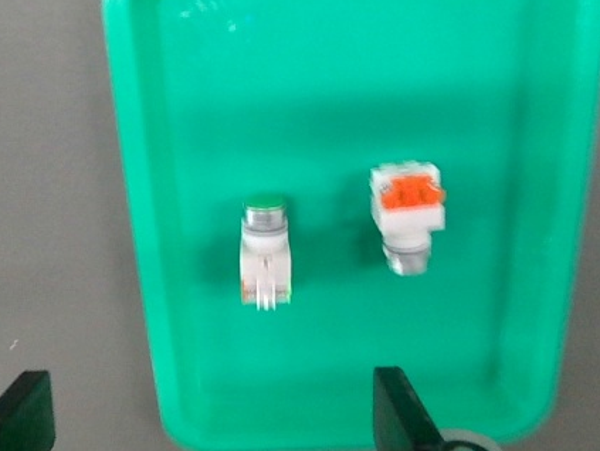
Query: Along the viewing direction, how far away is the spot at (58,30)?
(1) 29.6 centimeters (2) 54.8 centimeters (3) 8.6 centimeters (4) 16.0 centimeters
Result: (1)
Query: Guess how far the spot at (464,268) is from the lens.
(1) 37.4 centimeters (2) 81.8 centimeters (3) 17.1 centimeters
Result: (1)
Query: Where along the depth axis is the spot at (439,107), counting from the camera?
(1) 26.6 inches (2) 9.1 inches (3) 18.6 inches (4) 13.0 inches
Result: (4)
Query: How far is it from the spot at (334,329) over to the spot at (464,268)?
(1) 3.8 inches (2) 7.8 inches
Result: (1)
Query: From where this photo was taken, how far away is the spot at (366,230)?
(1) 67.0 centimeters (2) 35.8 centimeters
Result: (2)
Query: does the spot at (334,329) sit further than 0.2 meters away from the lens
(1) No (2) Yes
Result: (2)
